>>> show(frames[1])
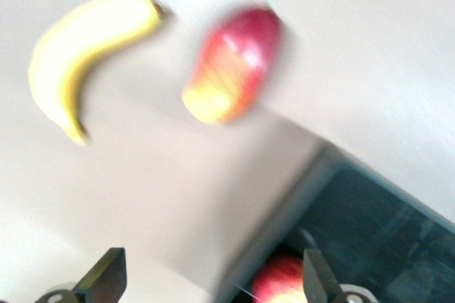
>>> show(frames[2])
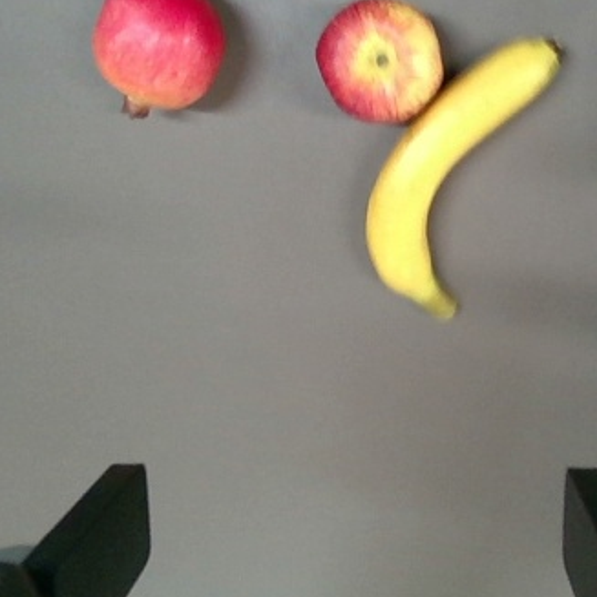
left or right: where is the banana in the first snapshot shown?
Left.
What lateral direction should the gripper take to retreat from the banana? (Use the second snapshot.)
Left.
